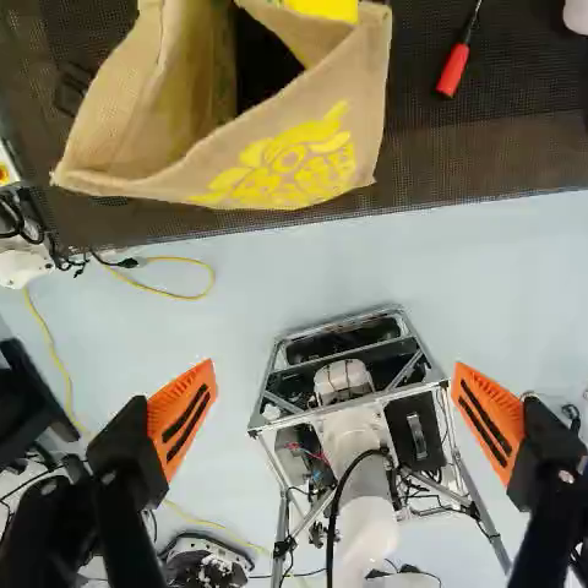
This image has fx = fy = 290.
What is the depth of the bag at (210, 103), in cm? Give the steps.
Real size ≈ 20.4 cm
Edge pixels: (83, 102), (383, 106)
Apparent size = √((383 - 83)² + (106 - 102)²) = 300 px
Depth = focal length × real size / apparent size = 290 × 20.4 / 300 = 19.7 cm
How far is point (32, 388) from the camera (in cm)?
134.0
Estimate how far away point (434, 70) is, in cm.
42.2
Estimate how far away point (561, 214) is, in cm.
114.9
